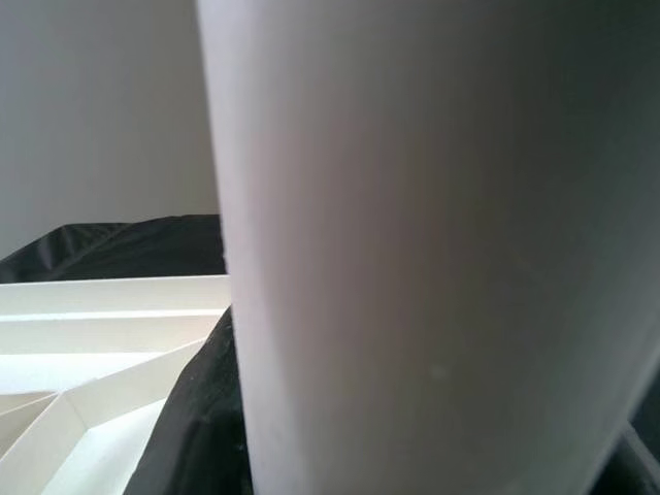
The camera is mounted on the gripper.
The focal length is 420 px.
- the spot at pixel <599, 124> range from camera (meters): 0.045
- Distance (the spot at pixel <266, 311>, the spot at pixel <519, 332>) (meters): 0.034
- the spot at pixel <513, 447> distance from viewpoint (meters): 0.061
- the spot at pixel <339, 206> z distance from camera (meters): 0.052
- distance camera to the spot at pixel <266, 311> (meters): 0.060
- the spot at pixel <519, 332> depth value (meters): 0.053
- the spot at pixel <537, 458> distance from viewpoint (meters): 0.062
